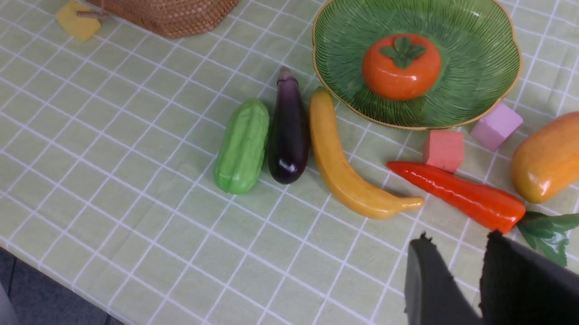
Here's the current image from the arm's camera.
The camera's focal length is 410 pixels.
[request] If a vertical line is drawn on the image halfway between the eggplant at 288,145 and the persimmon at 403,62, is the eggplant at 288,145 to its right or left?
[reply] left
[request] Is this statement true or false: the persimmon at 403,62 is not to the left of the carrot at 493,208?
[reply] false
[request] When the wrist drifts left in the image from above the carrot at 493,208, is it going away from or toward the eggplant at 288,145?
[reply] toward
